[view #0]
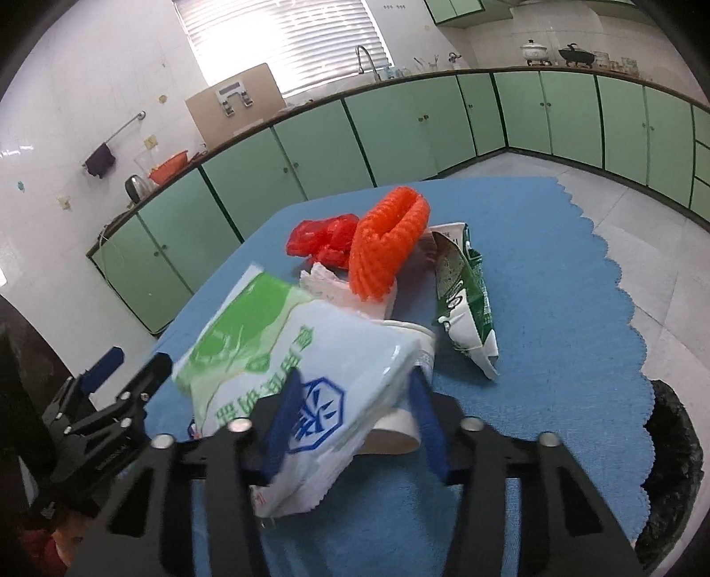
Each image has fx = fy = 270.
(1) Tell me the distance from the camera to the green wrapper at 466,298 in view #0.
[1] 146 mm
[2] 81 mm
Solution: 1
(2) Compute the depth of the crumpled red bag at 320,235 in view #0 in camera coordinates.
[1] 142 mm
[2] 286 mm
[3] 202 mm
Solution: 2
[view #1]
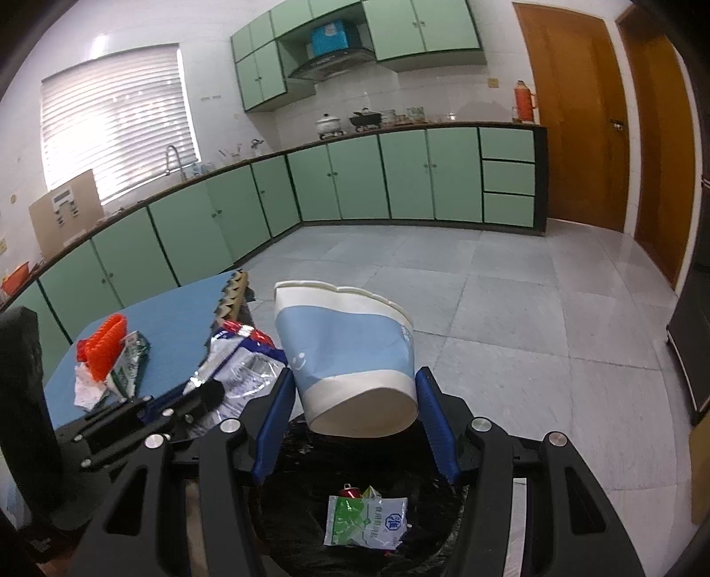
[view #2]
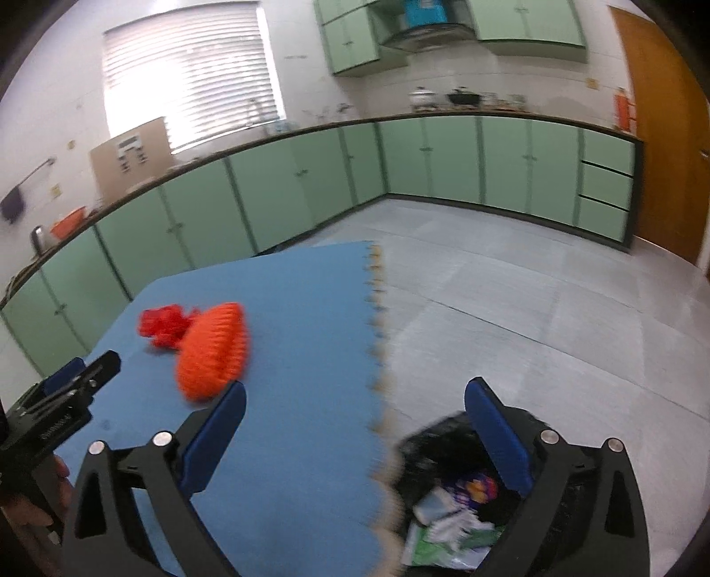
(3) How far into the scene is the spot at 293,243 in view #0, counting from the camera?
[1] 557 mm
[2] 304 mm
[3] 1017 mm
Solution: 2
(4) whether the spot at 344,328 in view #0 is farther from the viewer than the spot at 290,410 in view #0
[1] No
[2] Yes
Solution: 2
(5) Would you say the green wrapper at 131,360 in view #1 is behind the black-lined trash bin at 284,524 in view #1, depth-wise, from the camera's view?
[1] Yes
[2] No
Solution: 2
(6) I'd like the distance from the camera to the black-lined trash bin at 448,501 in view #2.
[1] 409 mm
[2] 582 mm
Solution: 1
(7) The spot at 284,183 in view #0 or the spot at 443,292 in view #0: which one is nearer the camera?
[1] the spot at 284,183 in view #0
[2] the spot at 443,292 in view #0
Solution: 2
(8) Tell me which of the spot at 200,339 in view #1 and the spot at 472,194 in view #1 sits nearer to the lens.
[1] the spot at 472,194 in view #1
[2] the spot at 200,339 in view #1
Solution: 2
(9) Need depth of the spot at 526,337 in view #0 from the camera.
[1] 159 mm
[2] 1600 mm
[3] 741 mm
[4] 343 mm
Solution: 1
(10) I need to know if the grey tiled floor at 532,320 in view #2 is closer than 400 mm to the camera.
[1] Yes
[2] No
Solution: 2
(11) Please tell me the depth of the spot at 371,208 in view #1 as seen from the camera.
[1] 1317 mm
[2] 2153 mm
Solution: 2
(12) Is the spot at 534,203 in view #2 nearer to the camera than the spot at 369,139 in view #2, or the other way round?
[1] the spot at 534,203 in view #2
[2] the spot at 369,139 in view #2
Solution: 1
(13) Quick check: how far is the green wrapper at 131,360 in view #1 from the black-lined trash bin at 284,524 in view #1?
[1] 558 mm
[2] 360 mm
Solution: 2
